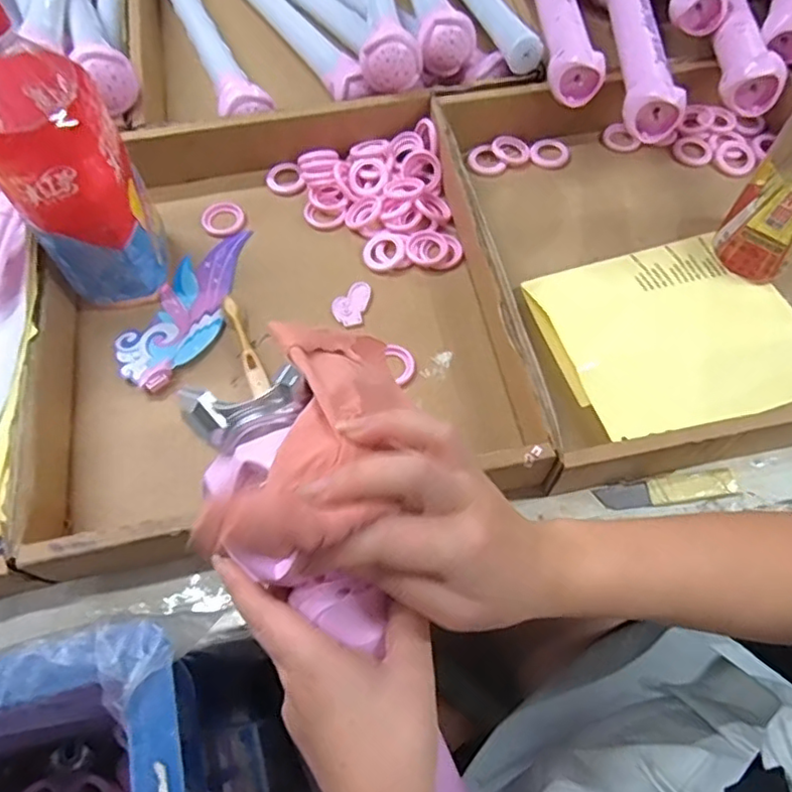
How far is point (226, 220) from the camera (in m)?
0.555
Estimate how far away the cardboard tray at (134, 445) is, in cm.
48.6
